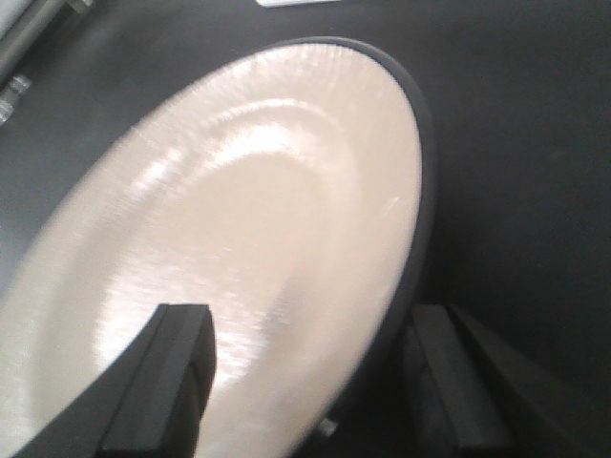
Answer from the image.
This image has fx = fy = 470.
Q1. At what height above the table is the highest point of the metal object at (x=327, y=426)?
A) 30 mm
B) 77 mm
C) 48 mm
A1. B)

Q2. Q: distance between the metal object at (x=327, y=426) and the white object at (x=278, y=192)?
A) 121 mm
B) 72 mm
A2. A)

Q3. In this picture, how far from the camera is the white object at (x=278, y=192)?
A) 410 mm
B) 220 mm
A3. B)

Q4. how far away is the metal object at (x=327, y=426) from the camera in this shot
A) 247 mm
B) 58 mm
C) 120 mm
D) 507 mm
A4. C)

